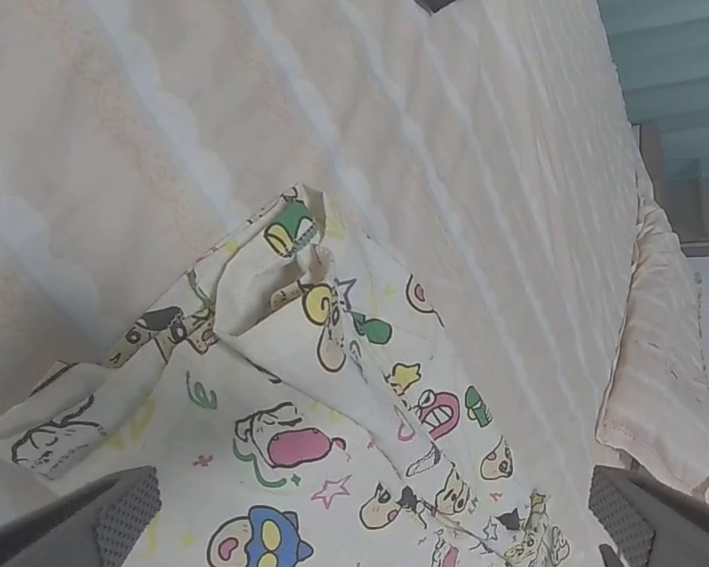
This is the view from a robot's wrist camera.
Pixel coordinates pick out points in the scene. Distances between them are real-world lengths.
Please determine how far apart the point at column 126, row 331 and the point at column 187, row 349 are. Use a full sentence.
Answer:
A string stretched from the point at column 126, row 331 to the point at column 187, row 349 would measure 2.5 cm.
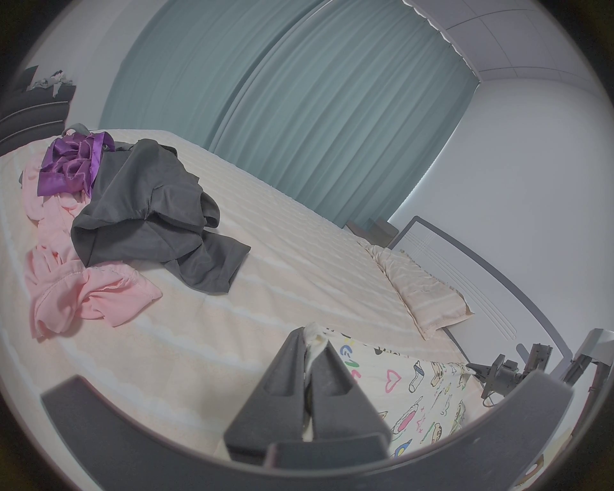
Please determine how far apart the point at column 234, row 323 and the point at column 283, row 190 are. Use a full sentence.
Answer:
A string stretched from the point at column 234, row 323 to the point at column 283, row 190 would measure 129.3 cm.
